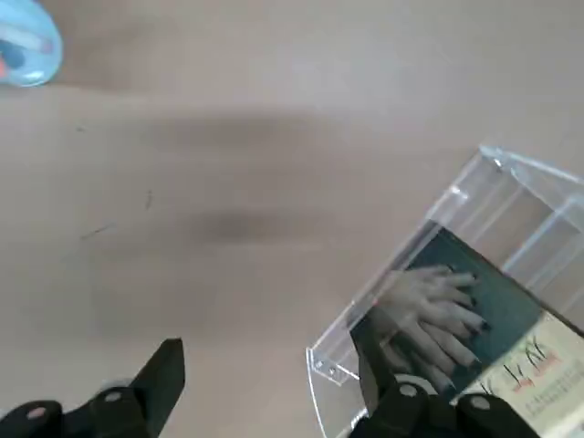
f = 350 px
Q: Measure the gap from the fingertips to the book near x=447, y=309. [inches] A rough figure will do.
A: roughly 9 in
